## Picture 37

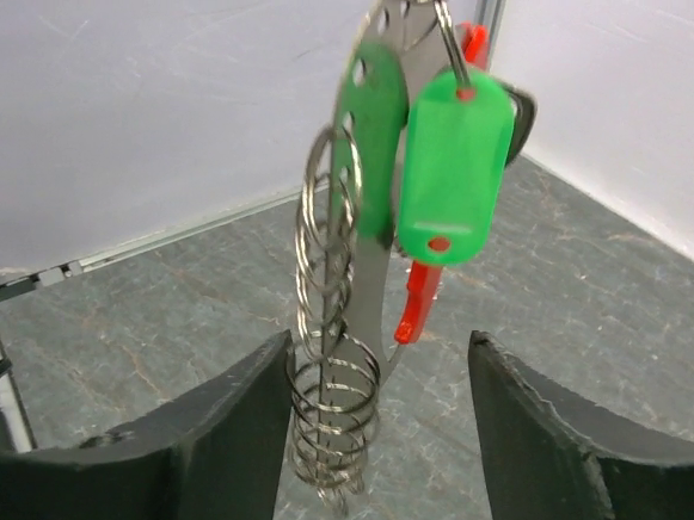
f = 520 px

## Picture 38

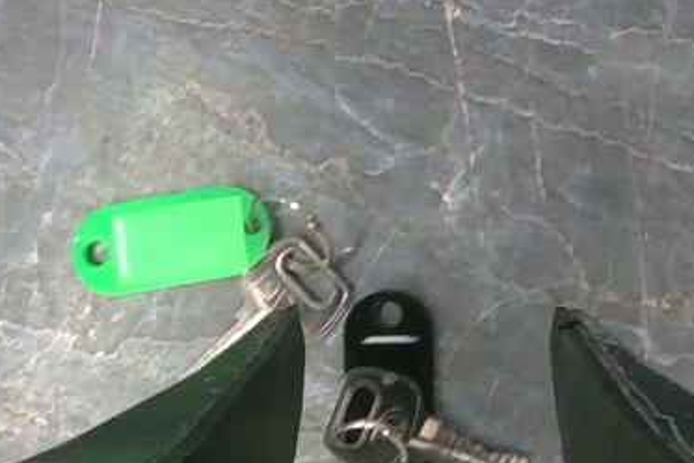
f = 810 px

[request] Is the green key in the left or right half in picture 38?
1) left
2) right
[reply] 1)
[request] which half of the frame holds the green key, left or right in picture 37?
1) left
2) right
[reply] 2)
